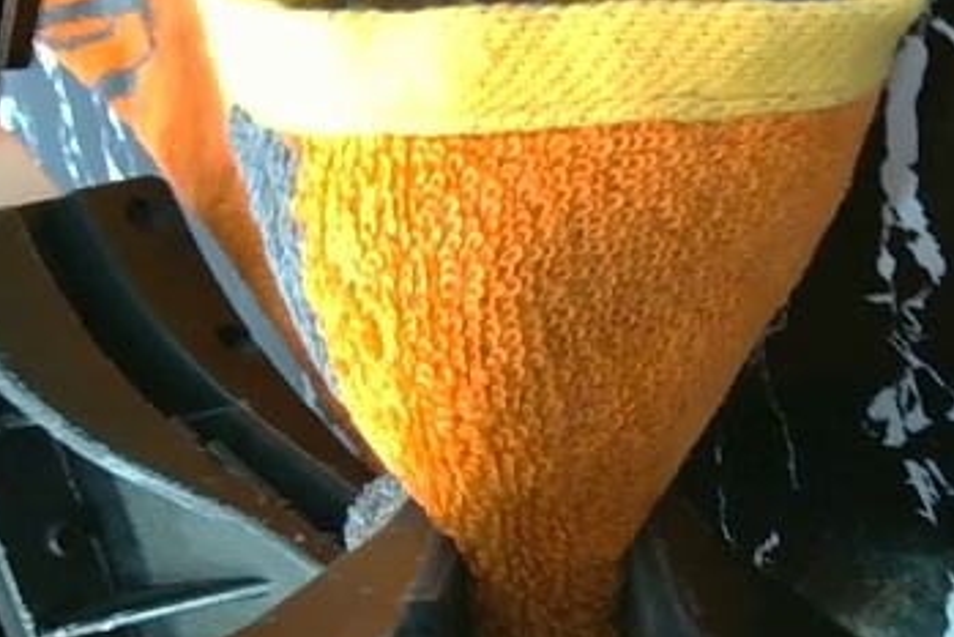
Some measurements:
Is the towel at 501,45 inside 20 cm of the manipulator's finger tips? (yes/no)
yes
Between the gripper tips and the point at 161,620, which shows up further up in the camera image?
the gripper tips
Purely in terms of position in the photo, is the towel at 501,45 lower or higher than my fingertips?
higher
